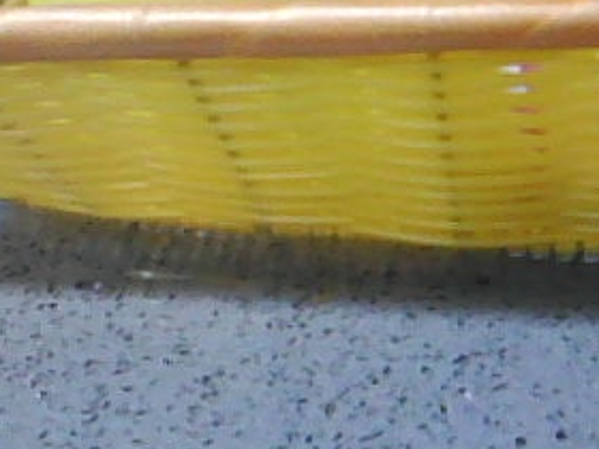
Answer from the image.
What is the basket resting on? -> On a speckled grey surface
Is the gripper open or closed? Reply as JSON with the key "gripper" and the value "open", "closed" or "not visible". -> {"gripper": "not visible"}
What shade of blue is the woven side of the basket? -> The woven side of the basket is yellow, not blue.
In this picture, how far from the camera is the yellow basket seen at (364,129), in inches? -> 7.5
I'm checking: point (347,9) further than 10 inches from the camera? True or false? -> false
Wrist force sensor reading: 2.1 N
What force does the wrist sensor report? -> The wrist force sensor reports 2.1 N.
